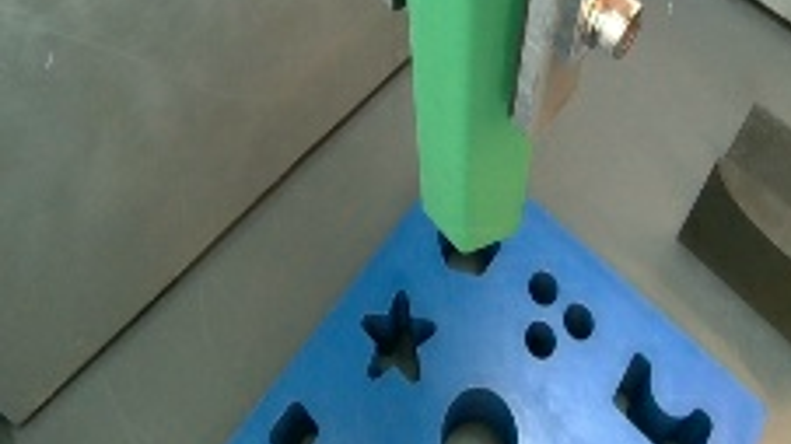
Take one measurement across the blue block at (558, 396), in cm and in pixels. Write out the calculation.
True span ≈ 28.4 cm
Edges: (267, 396), (750, 396)
Apparent span = 750 - 267 = 483 px
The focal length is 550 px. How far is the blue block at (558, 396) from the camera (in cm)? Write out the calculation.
Distance from the camera = focal length * true span / apparent span = 550 * 28.4 / 483 = 32.3 cm
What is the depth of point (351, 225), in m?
0.430
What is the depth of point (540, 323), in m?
0.343
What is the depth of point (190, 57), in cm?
39.8
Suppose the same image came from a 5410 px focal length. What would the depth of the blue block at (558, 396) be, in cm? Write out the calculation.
Distance from the camera = focal length * true span / apparent span = 5410 * 28.4 / 483 = 318.1 cm
